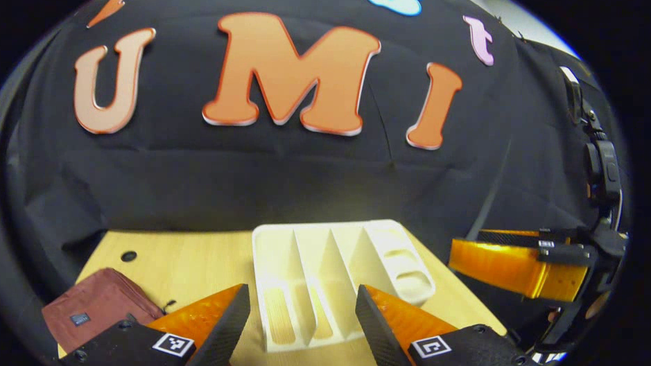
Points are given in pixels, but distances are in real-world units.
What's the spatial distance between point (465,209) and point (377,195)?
22.8 inches
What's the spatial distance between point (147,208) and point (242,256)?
13.1 inches
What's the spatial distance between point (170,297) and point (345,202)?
22.5 inches
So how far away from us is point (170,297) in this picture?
13.9 inches
